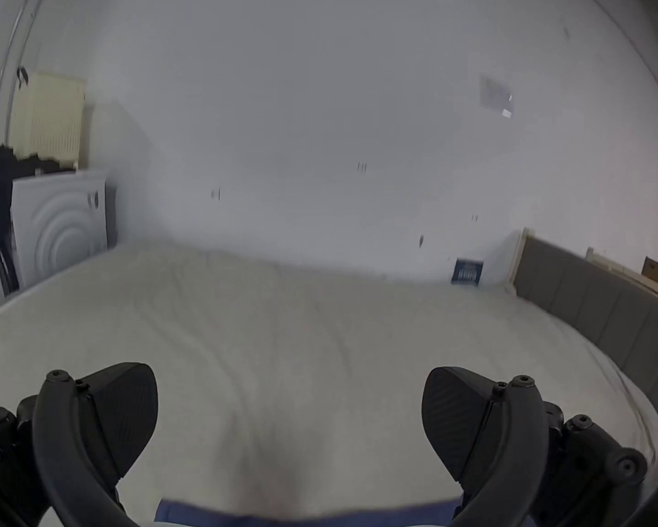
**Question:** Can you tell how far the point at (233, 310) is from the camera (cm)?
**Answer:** 67.2 cm

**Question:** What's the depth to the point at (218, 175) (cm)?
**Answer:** 104.6 cm

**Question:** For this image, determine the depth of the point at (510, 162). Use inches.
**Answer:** 42.1 in

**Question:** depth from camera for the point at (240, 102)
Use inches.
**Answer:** 37.1 in

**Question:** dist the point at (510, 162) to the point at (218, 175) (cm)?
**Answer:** 144.9 cm

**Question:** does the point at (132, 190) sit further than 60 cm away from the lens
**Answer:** Yes

